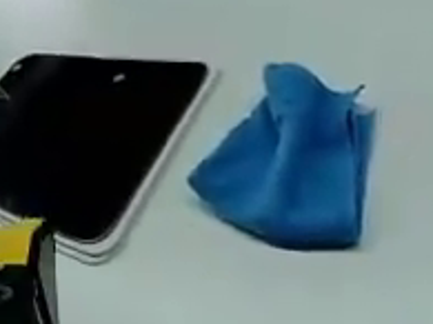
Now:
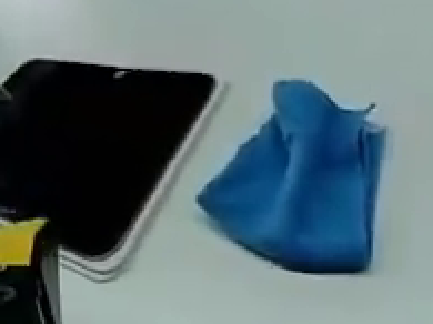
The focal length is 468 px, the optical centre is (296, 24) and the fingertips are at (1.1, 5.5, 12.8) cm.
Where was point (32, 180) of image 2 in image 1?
[28, 170]
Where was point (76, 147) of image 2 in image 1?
[71, 137]
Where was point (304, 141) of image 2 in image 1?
[294, 120]
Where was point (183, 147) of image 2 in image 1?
[175, 133]
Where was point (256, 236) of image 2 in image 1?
[246, 215]
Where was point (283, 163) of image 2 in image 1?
[273, 142]
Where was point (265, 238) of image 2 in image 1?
[255, 217]
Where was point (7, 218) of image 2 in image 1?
[4, 208]
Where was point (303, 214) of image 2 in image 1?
[293, 192]
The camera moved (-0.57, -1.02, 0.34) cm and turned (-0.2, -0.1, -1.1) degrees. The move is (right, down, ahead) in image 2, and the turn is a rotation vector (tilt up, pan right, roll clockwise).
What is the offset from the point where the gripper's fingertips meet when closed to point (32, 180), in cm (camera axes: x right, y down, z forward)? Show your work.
Same point in image 1: (28, 170)
Lens distortion: too large to triangulate
Depth by eye ~ 26.8 cm
Right of the camera ~ -17.9 cm
Down from the camera ~ 10.6 cm
From the fingertips = (right, down, depth) - fingertips = (-17.9, 10.6, 26.8) - (1.1, 5.5, 12.8) = (-19.0, 5.1, 14.0) cm
Between the fingers? no
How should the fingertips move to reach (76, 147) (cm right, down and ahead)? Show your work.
Same point in image 1: (71, 137)
Lens distortion: too large to triangulate
Depth by eye ~ 29.0 cm
Right of the camera ~ -15.2 cm
Down from the camera ~ 8.5 cm
From the fingertips = (right, down, depth) - fingertips = (-15.2, 8.5, 29.0) - (1.1, 5.5, 12.8) = (-16.3, 3.0, 16.2) cm
Between the fingers? no
